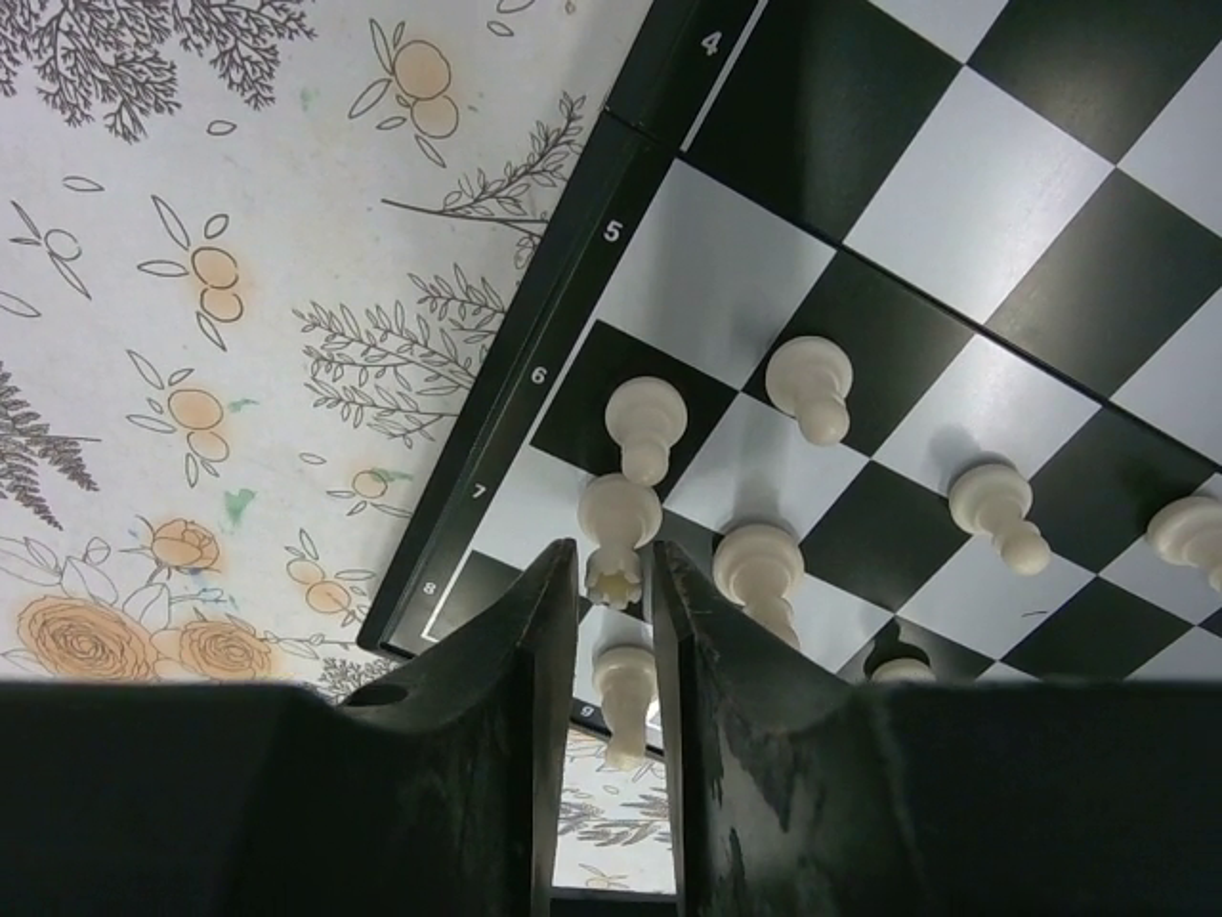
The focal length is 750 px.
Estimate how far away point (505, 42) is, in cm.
13.1
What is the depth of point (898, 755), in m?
0.033
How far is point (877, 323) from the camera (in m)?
0.138
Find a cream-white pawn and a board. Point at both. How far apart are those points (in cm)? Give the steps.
Cream-white pawn: pixel (646, 411), depth: about 14.2 cm
Board: pixel (965, 191), depth: about 12.5 cm
Offset in the image plane: about 6.4 cm
Depth offset = 14.2 - 12.5 = 1.7 cm
Total distance = sqrt(offset in the image plane^2 + depth offset^2) = sqrt(6.4^2 + 1.7^2) = 6.6 cm
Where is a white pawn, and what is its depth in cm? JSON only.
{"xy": [808, 381], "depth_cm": 13.5}
